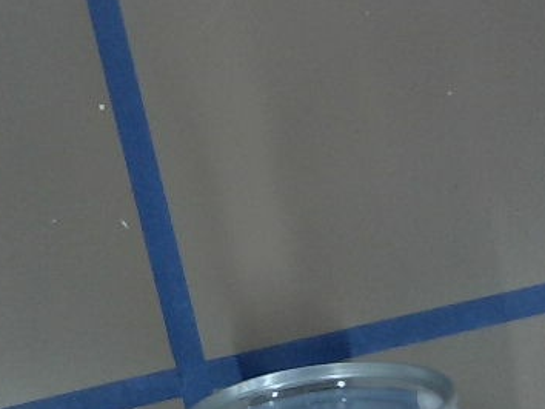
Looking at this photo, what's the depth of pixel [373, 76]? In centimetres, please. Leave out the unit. 23.4
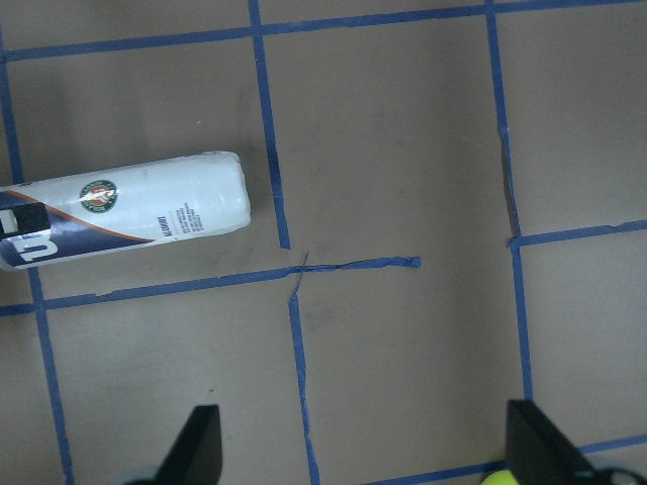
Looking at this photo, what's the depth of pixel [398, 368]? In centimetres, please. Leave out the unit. 49.3
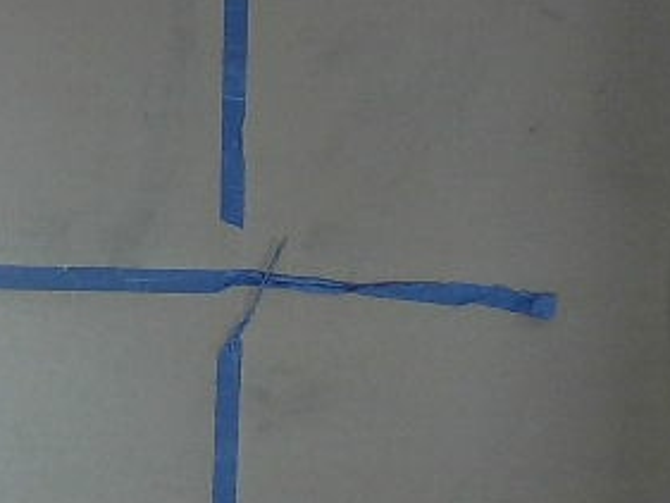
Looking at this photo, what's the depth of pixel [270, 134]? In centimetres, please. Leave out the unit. 45.9
